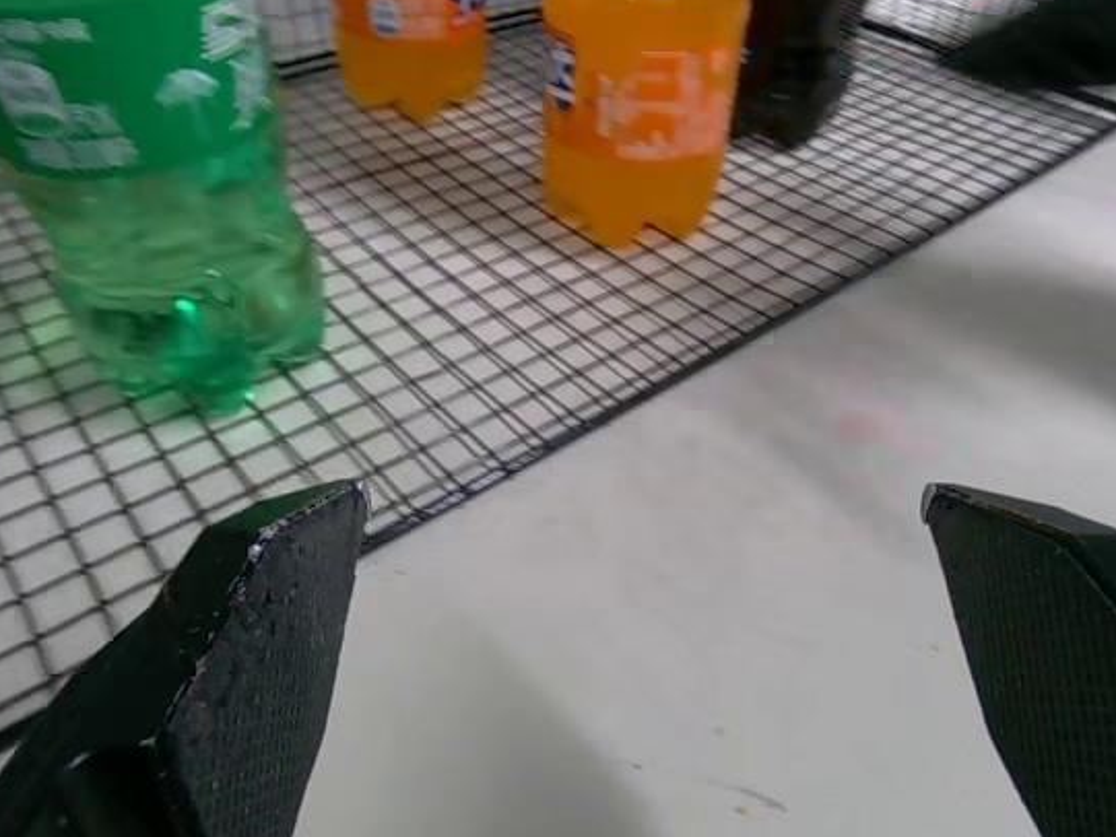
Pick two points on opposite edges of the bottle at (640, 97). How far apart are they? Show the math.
True size ≈ 5.7 cm
Edge pixels: (545, 97), (733, 97)
Size in the image = 733 − 545 = 188 px
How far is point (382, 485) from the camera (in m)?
0.192
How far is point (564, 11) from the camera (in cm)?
23.0
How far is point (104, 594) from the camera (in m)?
0.167
